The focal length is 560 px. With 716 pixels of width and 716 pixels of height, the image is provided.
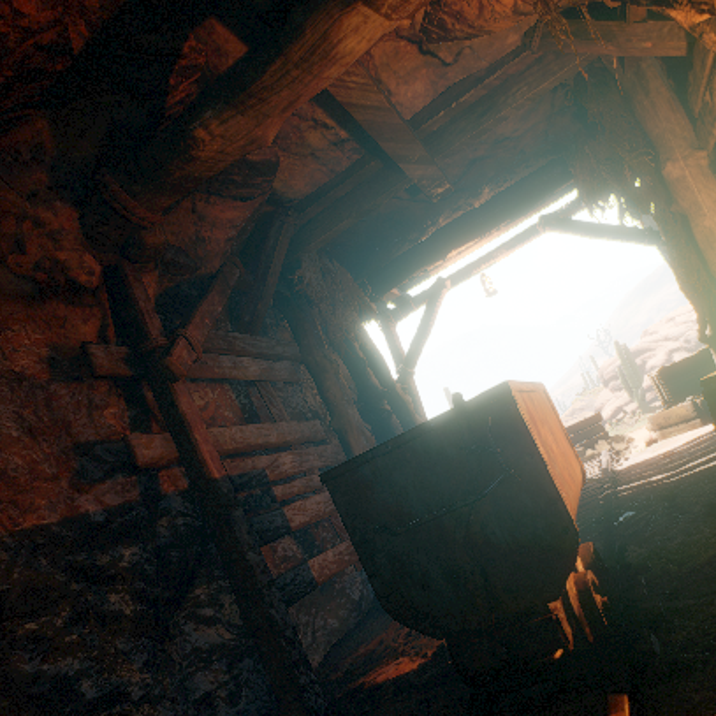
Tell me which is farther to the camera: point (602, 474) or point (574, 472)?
point (602, 474)

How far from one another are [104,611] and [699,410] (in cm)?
831

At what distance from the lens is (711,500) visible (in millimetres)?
4157

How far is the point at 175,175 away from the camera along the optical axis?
394cm

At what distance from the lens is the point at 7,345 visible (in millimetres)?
3878

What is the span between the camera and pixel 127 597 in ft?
12.6

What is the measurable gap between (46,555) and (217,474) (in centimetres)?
117

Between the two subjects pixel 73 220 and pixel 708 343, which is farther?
pixel 708 343

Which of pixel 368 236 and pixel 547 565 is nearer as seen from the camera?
pixel 547 565

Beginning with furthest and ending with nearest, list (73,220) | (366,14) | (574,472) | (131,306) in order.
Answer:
(131,306), (73,220), (366,14), (574,472)

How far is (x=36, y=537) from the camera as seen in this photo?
3462 mm

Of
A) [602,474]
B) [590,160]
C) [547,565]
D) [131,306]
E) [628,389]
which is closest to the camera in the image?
[547,565]

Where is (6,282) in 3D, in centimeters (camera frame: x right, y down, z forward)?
(-230, -45, 400)

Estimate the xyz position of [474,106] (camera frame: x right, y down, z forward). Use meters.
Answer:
(1.15, -2.37, 5.79)

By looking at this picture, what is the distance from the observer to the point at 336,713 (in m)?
3.68

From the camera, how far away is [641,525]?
4.41 metres

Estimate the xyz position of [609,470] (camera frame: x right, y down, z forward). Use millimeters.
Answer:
(3830, 1736, 8132)

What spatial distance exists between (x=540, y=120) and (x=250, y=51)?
12.0 ft

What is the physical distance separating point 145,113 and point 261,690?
4528 mm

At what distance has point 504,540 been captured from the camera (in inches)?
92.1

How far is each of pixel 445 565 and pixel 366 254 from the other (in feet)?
19.5

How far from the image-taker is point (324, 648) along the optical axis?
18.6 ft

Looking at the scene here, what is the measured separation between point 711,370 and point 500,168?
15.6 feet
